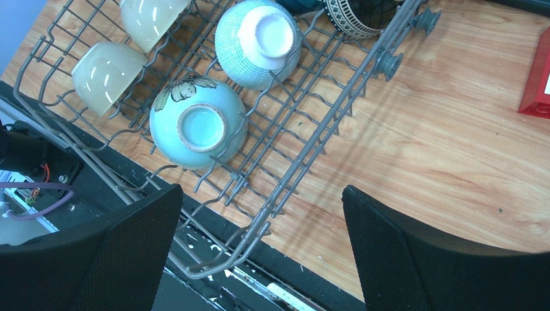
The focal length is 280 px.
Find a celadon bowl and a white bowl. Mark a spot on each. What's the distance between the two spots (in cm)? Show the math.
Celadon bowl: pixel (195, 119), depth: about 29.8 cm
White bowl: pixel (107, 68), depth: about 37.0 cm
Offset across the image: about 15.8 cm
Depth offset = 37.0 - 29.8 = 7.2 cm
Straight-line distance = sqrt(offset across the image^2 + depth offset^2) = sqrt(15.8^2 + 7.2^2) = 17.4 cm
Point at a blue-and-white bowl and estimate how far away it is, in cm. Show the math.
Position in the image: (258, 39)
Opposite edges: (215, 45), (300, 45)
Span in the image = 300 - 215 = 85 px
True span: about 10.2 cm
Distance = focal length * true span / span in the image = 280 * 10.2 / 85 = 33.6 cm
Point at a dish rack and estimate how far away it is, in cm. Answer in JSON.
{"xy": [184, 56], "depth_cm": 45.0}
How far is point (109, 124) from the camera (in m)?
0.461
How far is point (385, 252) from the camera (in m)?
0.093
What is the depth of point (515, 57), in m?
0.311
